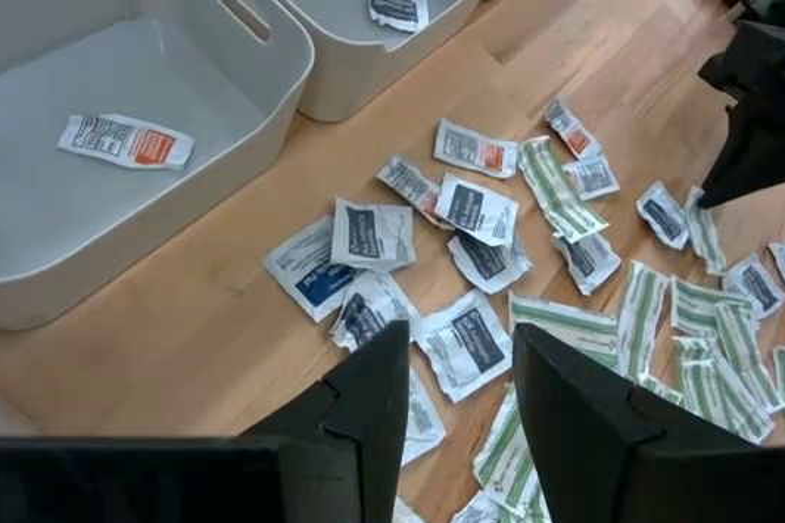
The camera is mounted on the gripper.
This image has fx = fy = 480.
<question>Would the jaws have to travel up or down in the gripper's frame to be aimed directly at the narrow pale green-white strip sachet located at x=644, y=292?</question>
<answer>down</answer>
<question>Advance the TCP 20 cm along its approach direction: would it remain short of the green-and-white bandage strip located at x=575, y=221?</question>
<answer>yes</answer>
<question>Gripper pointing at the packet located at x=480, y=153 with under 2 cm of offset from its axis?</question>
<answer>no</answer>
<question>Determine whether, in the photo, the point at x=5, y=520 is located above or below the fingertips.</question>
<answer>below</answer>
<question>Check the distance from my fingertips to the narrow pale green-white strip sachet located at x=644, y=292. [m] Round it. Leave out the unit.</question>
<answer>0.29</answer>
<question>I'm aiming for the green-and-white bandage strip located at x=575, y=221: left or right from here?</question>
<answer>right</answer>
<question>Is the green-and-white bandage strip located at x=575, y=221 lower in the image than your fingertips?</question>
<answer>no</answer>
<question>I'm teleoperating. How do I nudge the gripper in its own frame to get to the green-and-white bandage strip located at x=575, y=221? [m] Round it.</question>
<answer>right by 0.10, down by 0.03 and forward by 0.24</answer>
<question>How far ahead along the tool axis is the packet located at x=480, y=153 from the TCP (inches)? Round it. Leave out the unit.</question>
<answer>10</answer>
